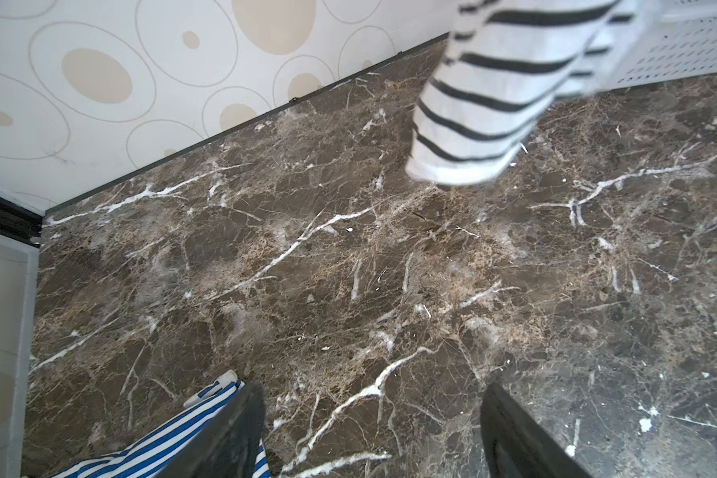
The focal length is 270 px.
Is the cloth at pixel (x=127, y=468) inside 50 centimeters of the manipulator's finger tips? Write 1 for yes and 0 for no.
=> 1
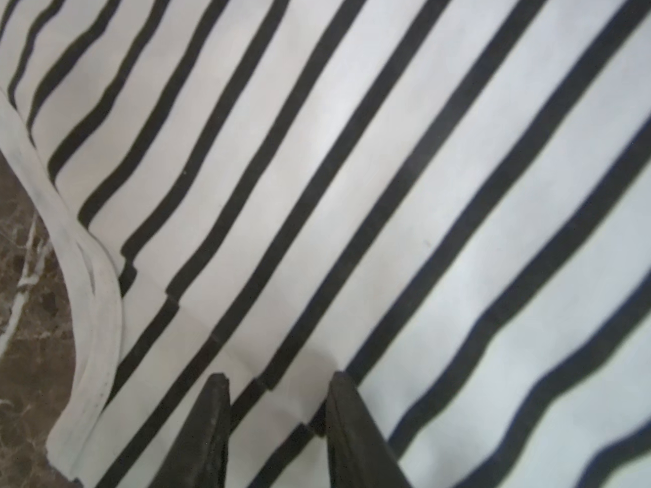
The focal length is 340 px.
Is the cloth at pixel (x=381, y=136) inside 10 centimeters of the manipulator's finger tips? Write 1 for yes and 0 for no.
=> 1
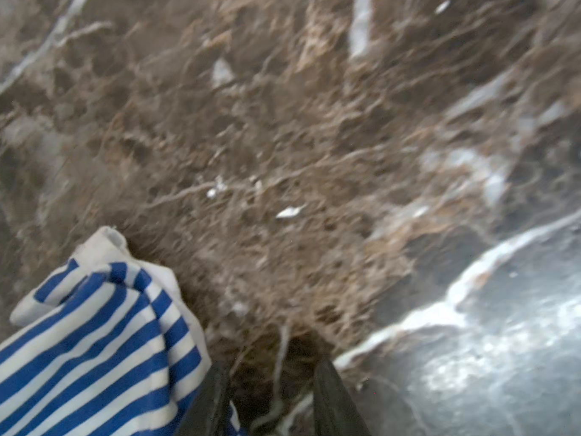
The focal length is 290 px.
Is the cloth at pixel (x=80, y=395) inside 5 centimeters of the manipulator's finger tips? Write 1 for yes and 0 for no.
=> 0
